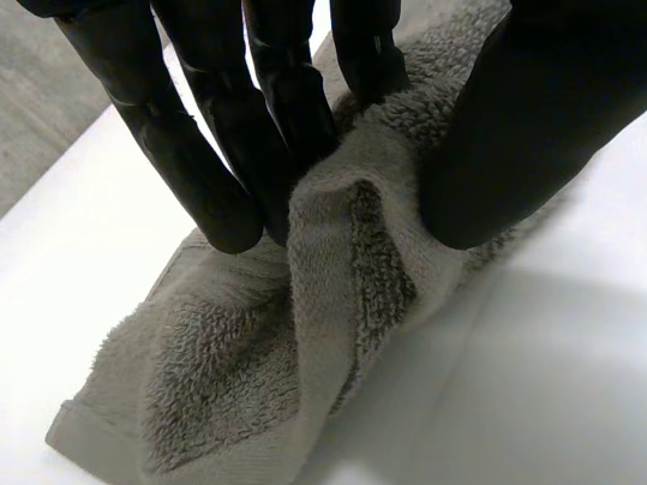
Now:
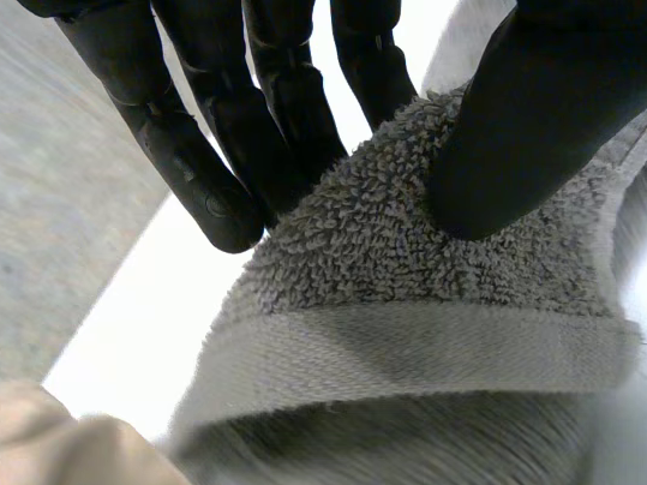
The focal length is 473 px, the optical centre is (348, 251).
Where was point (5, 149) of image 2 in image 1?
out of view
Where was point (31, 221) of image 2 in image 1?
out of view
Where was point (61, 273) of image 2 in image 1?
out of view
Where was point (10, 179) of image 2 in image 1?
out of view
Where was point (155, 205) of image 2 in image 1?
[26, 183]
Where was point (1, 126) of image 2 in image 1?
out of view
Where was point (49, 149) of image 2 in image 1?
out of view
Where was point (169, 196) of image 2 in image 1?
[46, 174]
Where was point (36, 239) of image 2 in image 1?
out of view
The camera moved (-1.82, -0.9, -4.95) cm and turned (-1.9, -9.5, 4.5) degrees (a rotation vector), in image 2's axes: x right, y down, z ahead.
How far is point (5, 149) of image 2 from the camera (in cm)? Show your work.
In image 1: out of view, so can't triangulate
Depth by eye ≈ 50.1 cm
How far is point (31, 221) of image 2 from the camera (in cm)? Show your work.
In image 1: out of view, so can't triangulate
Depth by eye ≈ 52.3 cm
